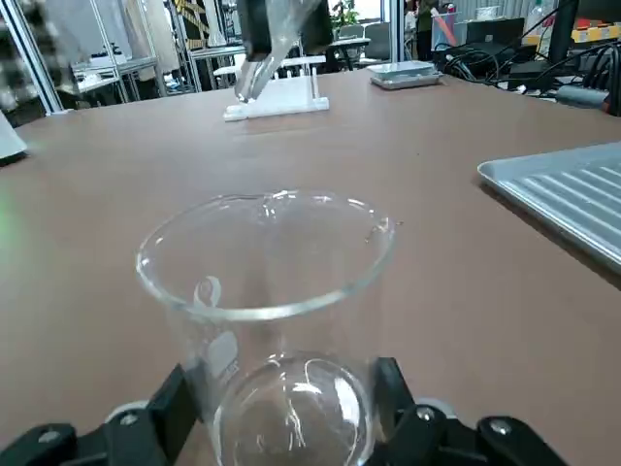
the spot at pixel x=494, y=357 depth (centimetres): 19
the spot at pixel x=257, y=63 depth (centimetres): 28
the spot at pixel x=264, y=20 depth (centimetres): 24
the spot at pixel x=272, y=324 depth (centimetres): 15
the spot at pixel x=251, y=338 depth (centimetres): 14
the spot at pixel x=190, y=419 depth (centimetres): 13
